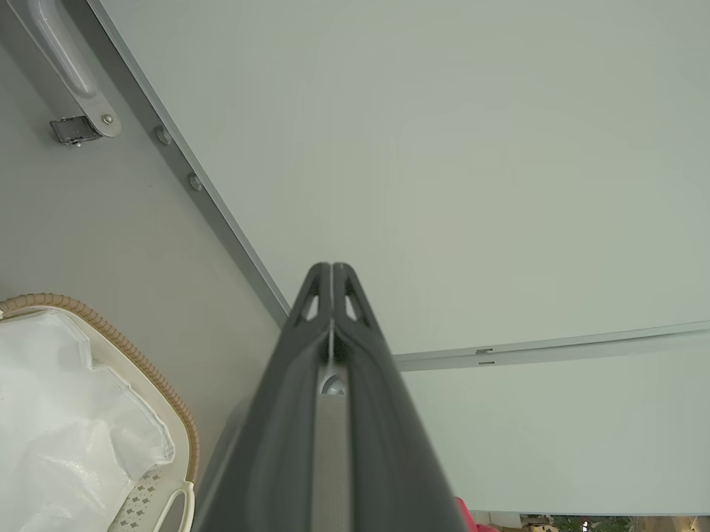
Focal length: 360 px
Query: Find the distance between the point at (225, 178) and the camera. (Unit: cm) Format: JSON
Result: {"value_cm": 62.8}
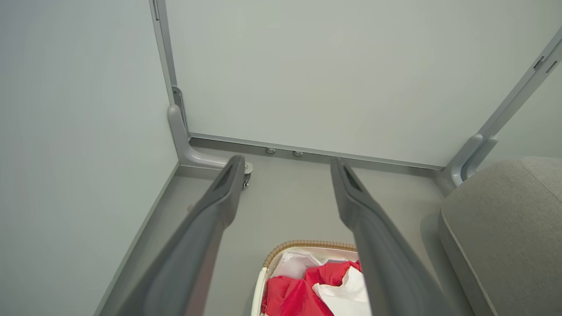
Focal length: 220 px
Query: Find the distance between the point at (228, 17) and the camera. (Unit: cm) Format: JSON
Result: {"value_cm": 48.0}
